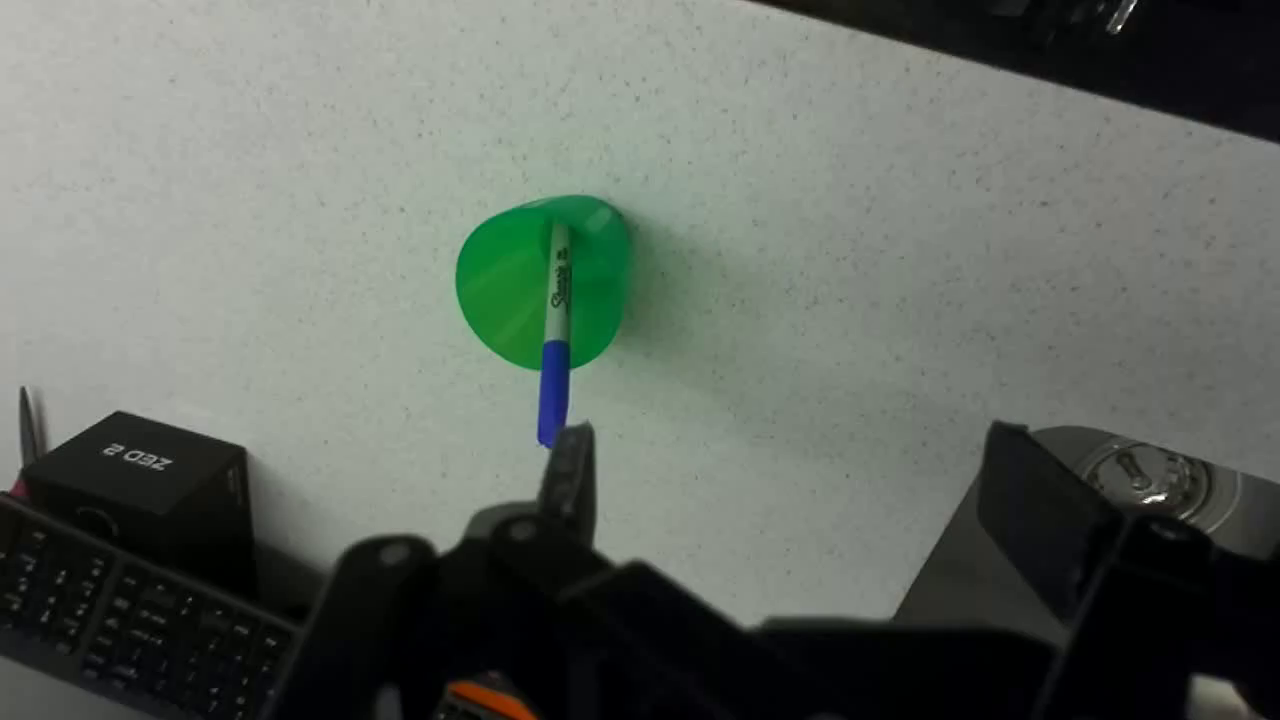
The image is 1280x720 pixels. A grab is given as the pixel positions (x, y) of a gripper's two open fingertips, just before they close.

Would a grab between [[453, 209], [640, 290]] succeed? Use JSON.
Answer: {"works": false, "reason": "slips"}

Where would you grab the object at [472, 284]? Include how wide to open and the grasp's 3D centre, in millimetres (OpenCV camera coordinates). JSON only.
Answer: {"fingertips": [[442, 250], [625, 339]], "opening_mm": 89, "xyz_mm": [-48, -30, 322]}

